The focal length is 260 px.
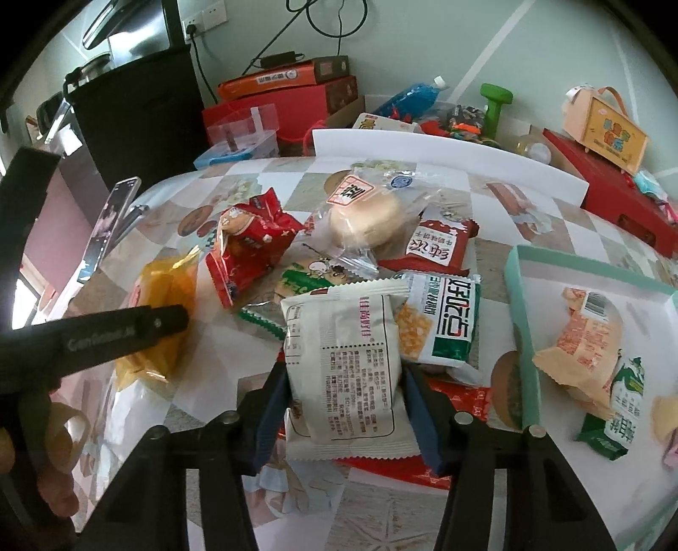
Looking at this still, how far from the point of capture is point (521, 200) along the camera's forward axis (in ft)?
0.737

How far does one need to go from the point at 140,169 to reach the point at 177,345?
44.6 cm

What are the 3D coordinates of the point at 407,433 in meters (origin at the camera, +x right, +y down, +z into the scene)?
(0.028, 0.058, 0.101)

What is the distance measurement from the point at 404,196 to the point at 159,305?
7.07 inches

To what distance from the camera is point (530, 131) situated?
385 mm

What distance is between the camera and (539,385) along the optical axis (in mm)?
98

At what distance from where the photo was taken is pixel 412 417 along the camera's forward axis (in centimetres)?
9.4

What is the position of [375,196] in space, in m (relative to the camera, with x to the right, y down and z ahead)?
(0.021, -0.069, 0.166)

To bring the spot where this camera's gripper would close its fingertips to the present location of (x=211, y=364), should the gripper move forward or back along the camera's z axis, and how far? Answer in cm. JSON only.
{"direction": "forward", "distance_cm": 2.3}

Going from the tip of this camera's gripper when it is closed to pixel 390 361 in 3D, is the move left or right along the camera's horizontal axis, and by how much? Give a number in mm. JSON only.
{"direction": "right", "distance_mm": 19}

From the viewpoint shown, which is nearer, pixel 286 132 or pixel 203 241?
pixel 203 241

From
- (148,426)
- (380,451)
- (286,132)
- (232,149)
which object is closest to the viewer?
(380,451)

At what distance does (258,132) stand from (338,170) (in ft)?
0.910

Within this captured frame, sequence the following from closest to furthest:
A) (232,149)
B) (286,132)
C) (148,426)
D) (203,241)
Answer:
(148,426), (203,241), (232,149), (286,132)

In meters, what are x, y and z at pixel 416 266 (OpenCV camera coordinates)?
(0.046, -0.021, 0.160)

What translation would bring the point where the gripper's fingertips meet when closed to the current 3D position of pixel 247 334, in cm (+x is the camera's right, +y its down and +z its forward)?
(-6.5, -1.3, 3.5)

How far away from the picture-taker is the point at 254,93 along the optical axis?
37.3 centimetres

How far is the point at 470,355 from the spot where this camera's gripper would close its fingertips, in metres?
0.078

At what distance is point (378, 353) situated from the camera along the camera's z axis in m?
0.108

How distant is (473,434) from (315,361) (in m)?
0.070

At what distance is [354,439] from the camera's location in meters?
0.103

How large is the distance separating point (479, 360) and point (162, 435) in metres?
0.162

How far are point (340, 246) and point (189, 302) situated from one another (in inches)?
4.59

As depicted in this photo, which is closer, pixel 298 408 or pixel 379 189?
pixel 298 408

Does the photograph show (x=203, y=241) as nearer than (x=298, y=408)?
No

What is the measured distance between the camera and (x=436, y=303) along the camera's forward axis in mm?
139

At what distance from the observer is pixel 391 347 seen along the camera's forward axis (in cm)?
10.8
